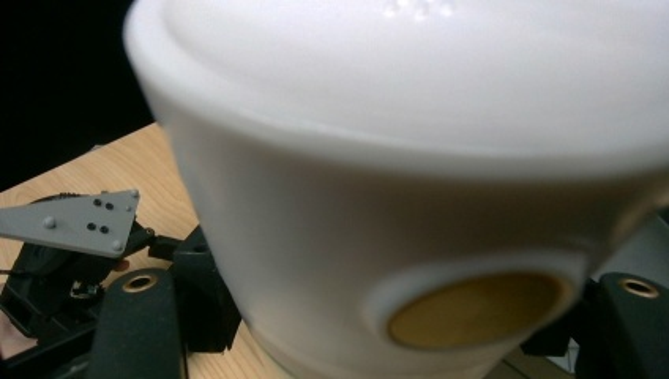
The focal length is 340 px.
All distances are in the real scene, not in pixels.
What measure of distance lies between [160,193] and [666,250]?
414mm

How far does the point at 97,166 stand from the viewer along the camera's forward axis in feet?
1.300

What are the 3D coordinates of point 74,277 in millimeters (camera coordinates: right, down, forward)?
(-153, 52, 201)

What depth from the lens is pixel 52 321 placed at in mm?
187

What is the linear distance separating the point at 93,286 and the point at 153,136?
0.893 ft

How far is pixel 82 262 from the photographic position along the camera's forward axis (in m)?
0.200

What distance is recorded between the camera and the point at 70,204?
0.188m

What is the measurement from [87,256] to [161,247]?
75mm

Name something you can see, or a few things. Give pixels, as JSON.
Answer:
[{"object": "container", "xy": [379, 158]}]

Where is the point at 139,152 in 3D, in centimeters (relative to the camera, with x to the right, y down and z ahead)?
(-23.6, -4.5, 41.4)

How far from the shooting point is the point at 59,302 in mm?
195

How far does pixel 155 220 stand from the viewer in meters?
0.330

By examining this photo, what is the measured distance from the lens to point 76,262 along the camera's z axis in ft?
0.649

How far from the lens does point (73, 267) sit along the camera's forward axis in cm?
19.8
